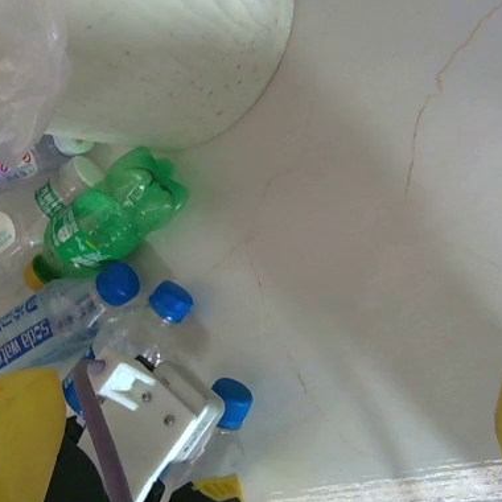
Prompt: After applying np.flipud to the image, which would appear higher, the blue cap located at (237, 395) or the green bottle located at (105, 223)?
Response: the blue cap

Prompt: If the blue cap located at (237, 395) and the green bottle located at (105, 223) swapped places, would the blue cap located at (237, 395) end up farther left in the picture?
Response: yes

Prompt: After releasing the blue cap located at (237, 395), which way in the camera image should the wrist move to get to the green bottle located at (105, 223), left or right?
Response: left

